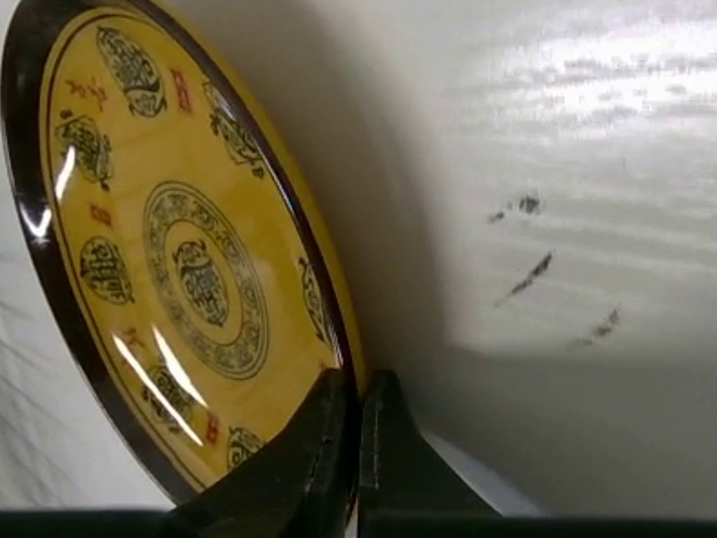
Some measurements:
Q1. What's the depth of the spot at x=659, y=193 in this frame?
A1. 9.2 centimetres.

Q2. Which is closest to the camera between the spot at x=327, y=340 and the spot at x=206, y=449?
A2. The spot at x=327, y=340.

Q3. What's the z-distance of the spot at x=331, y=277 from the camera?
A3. 12.8 centimetres.

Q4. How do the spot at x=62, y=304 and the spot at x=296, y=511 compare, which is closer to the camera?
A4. The spot at x=296, y=511.

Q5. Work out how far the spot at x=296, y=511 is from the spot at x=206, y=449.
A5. 14.9 centimetres.

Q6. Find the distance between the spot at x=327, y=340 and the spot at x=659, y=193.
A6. 7.9 centimetres.

